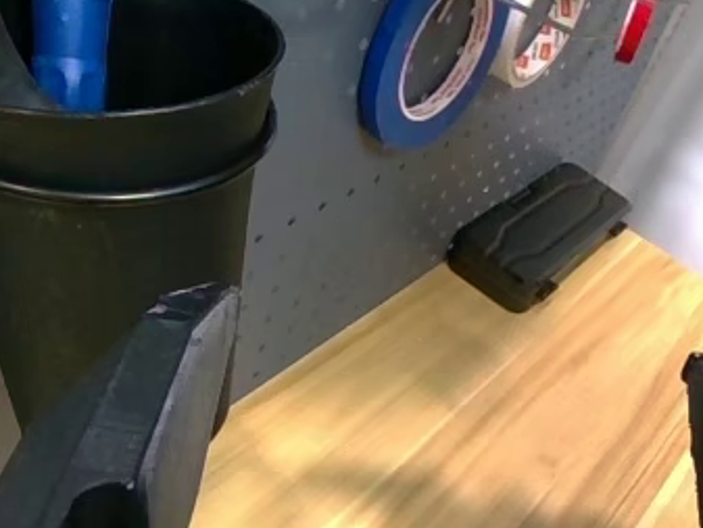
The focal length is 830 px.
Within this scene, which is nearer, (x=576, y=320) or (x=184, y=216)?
(x=184, y=216)

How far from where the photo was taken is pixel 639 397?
610 mm

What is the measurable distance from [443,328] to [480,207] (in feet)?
0.37

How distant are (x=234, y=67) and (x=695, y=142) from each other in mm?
928

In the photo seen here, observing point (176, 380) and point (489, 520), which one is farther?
point (489, 520)

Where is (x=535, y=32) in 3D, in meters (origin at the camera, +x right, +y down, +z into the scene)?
(0.117, -0.148, 0.528)

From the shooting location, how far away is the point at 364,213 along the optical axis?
49.5 cm

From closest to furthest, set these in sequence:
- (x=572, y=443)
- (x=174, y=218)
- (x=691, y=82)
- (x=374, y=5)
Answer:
1. (x=174, y=218)
2. (x=374, y=5)
3. (x=572, y=443)
4. (x=691, y=82)

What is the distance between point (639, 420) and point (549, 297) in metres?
0.13

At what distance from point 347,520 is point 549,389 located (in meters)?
0.20

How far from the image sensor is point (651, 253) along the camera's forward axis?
2.523ft

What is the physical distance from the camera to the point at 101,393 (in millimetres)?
90

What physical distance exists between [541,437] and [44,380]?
1.365 ft

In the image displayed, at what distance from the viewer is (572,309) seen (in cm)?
67.8

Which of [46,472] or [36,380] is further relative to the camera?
[36,380]

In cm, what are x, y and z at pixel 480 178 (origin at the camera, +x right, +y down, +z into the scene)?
(9.8, -6.5, 62.8)

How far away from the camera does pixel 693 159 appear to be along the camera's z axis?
1.03 metres

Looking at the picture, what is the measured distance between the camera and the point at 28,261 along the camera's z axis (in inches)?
7.07

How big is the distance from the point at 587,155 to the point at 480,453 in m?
0.40

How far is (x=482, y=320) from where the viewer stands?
0.64 metres

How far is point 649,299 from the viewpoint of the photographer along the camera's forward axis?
2.344ft

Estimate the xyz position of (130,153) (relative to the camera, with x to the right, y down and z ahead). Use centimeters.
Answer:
(-4.3, -2.1, 16.5)

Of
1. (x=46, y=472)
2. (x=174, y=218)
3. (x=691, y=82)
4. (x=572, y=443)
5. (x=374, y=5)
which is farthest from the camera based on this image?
(x=691, y=82)
